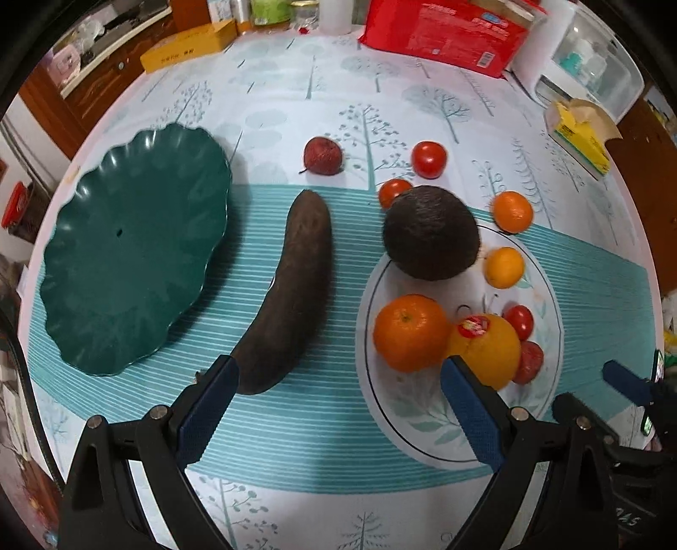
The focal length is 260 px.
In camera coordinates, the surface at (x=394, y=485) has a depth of 13.7 cm.
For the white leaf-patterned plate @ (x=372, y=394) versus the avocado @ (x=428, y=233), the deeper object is the white leaf-patterned plate.
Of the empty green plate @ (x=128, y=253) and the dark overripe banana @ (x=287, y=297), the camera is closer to the dark overripe banana.
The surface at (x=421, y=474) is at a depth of 14.0 cm.
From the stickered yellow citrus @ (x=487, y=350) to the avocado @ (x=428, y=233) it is 7.3 cm.
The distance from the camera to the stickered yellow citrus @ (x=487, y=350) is 12.3 cm.
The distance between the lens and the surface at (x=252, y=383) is 13.4 cm.
